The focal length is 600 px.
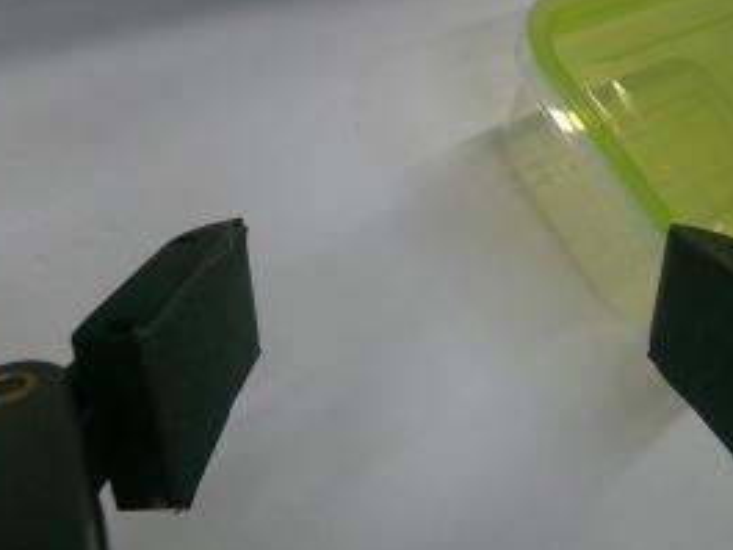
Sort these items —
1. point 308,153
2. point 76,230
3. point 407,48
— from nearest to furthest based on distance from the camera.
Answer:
1. point 76,230
2. point 308,153
3. point 407,48

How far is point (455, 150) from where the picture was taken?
0.20 meters

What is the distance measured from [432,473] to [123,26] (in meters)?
0.16

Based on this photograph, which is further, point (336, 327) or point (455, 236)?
point (455, 236)

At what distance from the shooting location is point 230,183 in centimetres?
17.6

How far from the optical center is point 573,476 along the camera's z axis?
16.6 cm

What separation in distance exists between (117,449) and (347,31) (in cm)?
17.2

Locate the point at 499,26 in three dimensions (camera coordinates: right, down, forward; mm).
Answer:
(52, -97, 231)

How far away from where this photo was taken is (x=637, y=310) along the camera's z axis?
0.636 ft

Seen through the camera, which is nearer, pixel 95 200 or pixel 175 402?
pixel 175 402

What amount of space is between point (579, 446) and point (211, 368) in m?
0.12

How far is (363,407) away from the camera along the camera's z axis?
0.523ft

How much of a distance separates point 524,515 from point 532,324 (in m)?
0.06

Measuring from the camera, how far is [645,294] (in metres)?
0.20

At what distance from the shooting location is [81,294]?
0.15 metres

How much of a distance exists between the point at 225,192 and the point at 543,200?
0.10m

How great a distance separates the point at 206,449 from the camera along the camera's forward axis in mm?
89

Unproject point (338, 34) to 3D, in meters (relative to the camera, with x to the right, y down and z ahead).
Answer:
(-0.009, -0.083, 0.209)

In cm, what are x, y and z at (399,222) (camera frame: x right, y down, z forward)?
(1.1, -1.6, 18.5)

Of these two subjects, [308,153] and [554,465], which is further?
[308,153]

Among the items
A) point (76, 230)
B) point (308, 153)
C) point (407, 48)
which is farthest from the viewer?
point (407, 48)

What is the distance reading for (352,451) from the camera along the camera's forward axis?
0.506 feet
